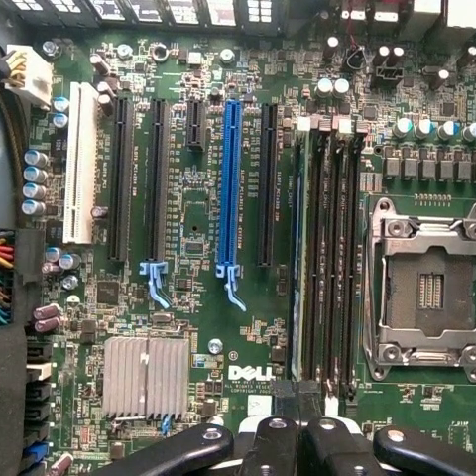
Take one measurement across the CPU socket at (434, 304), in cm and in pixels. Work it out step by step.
Real size ≈ 8.4 cm
Endpoints: (433, 365), (437, 217)
Apparent size = sqrt((437 - 433)^2 + (365 - 217)^2) = 148 px
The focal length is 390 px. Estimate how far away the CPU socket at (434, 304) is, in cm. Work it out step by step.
Depth = focal length * real size / apparent size = 390 * 8.4 / 148 = 22.1 cm
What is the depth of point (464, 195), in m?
0.226
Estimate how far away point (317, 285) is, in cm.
22.0
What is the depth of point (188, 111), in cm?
21.3
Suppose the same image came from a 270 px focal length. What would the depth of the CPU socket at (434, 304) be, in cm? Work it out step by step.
Depth = focal length * real size / apparent size = 270 * 8.4 / 148 = 15.3 cm
